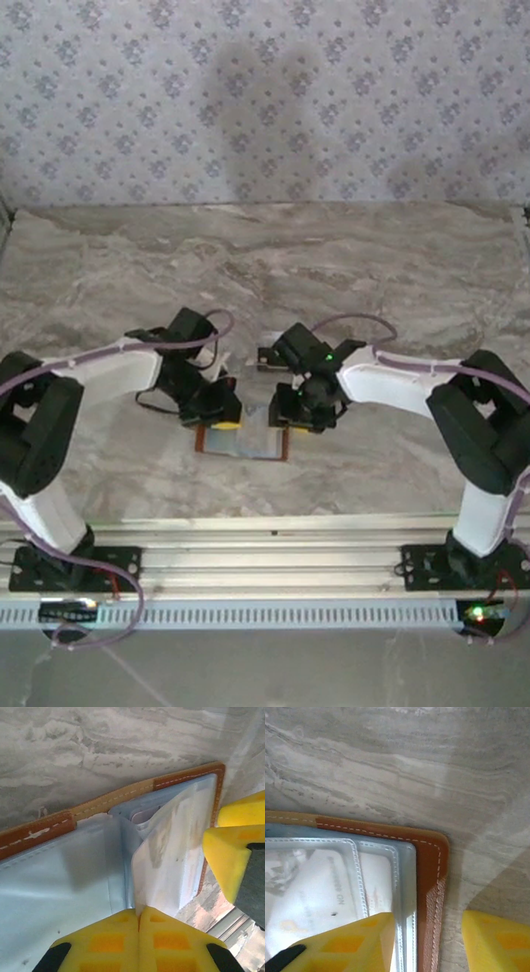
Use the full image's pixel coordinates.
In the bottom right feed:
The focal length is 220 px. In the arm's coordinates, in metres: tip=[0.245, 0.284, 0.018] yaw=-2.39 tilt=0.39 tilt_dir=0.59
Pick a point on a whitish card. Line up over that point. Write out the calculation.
Whitish card: pixel (328, 890)
Where the gripper would land: (430, 920)
Offset right in the image ≈ -0.043 m
Offset up in the image ≈ 0.013 m
Image right, in the arm's axes = (cos(yaw), sin(yaw)) = (cos(-2.39), sin(-2.39)) = (-0.731, -0.683)
Image up, in the arm's axes = (-sin(yaw), cos(yaw)) = (0.683, -0.731)
Move = offset right × image right + offset up × image up = -0.043 × (-0.731, -0.683) + 0.013 × (0.683, -0.731) = (0.040, 0.020) m
Target = tip + move = (0.245, 0.284) + (0.040, 0.020) = (0.285, 0.304) m
Distance to move = √(0.040² + 0.020²) = 0.045 m
Lined up before moving (within 0.02 m)? 0.045 ≥ 0.02, so no
